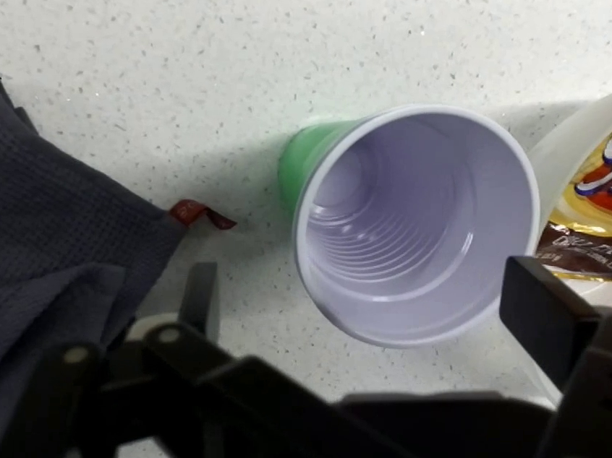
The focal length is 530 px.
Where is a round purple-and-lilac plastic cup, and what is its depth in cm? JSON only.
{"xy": [409, 182], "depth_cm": 25.9}
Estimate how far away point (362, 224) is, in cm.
29.0
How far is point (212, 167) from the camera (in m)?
0.296
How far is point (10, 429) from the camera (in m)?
0.089
